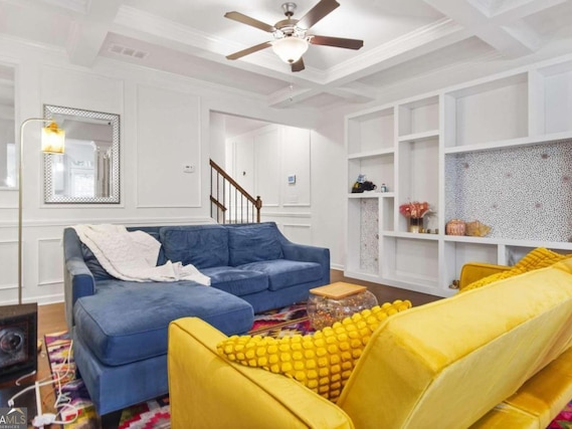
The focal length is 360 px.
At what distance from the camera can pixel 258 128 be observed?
7.17 metres

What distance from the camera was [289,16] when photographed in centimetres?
300

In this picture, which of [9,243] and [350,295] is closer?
[350,295]

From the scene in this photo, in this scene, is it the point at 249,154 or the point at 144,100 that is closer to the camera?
the point at 144,100

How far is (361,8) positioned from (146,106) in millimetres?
2649

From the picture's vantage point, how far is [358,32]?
3491 mm

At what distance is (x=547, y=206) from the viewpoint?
3478mm

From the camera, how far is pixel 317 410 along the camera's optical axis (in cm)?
68

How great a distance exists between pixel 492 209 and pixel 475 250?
0.51 m

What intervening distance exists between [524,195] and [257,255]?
2.79 m

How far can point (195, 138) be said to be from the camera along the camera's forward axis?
4.66 metres

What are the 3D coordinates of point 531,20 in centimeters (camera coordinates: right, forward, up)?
(222, 325, 175)

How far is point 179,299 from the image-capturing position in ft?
7.04

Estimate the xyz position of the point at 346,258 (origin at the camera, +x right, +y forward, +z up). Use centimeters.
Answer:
(86, 515, -63)

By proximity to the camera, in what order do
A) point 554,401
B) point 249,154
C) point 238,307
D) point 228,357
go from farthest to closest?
point 249,154, point 238,307, point 554,401, point 228,357

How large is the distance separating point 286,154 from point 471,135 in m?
3.28

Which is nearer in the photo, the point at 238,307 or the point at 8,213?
the point at 238,307

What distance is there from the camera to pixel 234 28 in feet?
11.1

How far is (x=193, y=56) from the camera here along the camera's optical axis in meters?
3.98

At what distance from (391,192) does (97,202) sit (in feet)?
11.7

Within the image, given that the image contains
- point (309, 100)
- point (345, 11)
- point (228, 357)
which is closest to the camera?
point (228, 357)

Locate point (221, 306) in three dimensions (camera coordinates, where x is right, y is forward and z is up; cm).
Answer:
(-38, 214, -55)

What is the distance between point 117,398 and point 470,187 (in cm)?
393
